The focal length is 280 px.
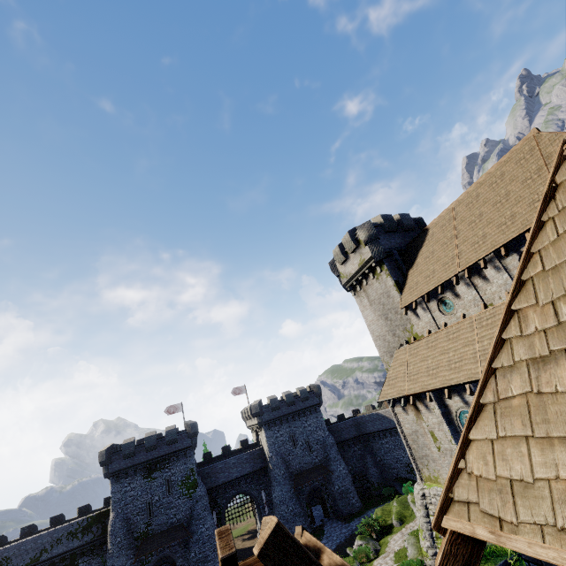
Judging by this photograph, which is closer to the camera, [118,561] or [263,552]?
[263,552]

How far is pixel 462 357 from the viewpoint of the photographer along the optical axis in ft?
52.7

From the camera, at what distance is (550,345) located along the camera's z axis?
2.56 m

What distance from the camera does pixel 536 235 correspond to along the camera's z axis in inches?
123

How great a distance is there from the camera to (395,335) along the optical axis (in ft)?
80.7

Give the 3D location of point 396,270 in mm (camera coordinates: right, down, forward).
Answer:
(9914, -1119, 24688)

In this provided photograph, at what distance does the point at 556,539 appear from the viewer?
205cm

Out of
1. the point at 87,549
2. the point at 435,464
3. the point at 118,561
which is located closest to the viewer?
the point at 435,464

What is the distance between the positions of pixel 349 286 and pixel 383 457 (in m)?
31.9

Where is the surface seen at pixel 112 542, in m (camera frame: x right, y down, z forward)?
(-19.17, 29.24, 31.88)

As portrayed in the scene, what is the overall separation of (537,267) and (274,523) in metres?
3.60

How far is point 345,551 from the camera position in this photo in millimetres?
29906

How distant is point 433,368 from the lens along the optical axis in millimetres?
17953

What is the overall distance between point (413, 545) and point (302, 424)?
1004 inches

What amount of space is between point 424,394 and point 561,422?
18.9 m

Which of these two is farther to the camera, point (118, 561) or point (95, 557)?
point (95, 557)

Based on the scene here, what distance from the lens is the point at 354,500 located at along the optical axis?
131ft

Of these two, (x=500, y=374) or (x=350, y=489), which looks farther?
(x=350, y=489)

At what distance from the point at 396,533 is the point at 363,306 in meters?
20.8

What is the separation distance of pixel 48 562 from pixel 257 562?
48.7 meters

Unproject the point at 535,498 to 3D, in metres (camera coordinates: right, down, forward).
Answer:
(2.01, 1.71, 2.25)

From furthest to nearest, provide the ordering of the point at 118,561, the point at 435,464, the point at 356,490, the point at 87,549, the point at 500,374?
the point at 356,490 > the point at 87,549 > the point at 118,561 > the point at 435,464 > the point at 500,374

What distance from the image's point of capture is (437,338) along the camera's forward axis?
1867 cm
